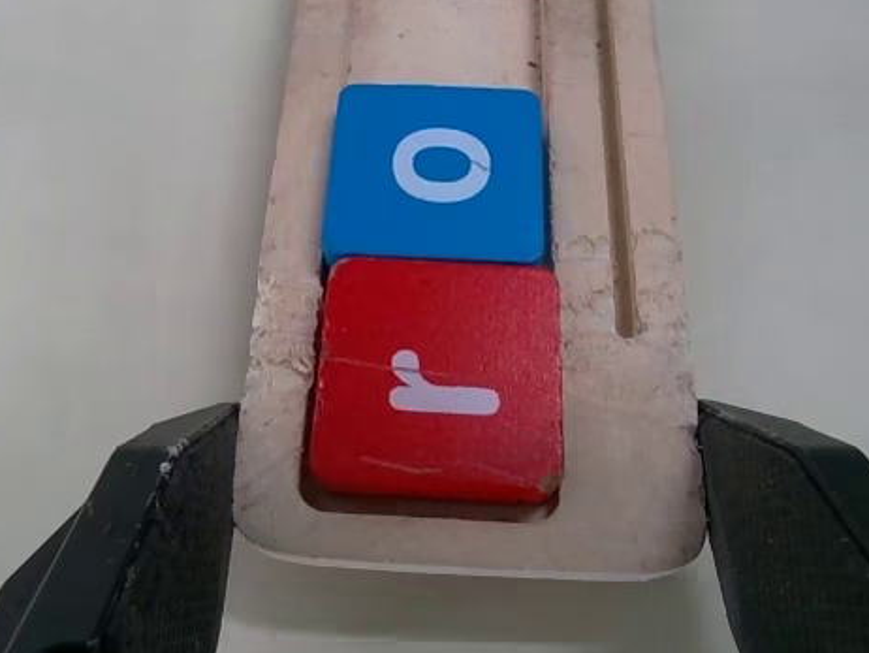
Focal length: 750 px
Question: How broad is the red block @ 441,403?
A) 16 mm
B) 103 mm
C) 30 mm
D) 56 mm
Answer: C)

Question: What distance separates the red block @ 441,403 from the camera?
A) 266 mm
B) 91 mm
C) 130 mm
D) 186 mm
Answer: B)

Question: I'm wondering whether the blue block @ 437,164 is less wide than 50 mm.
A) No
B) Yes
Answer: B)

